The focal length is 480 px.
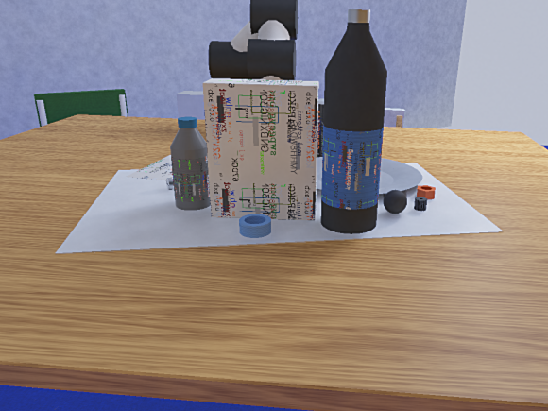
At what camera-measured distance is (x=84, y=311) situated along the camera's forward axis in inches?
21.28

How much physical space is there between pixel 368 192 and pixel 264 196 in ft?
0.546

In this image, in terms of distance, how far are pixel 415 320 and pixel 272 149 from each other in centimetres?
34.4

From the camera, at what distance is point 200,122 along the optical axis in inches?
59.74

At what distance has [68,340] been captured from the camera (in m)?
0.492

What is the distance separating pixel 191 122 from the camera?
78.0cm

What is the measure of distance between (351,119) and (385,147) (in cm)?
59.0

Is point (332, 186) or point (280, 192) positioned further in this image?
point (280, 192)

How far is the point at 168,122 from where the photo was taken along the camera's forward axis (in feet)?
4.971

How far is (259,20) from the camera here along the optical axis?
125.5cm

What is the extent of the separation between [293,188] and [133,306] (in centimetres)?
30.7

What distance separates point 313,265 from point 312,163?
178mm

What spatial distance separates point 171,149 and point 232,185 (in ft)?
0.394

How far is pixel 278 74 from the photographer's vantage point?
1.236 meters

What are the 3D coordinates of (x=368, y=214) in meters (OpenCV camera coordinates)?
(0.142, 0.014, 0.712)

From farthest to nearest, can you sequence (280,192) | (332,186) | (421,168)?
(421,168)
(280,192)
(332,186)

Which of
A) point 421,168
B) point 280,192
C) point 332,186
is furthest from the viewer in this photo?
point 421,168

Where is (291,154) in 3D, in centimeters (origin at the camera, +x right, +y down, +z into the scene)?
(2.7, -7.7, 73.1)

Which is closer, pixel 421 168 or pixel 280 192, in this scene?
pixel 280 192

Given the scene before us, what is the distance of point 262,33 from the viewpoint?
1254mm

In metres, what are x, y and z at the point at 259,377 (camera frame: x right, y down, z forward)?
(-0.013, 0.154, 0.431)

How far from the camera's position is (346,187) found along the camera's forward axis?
690mm
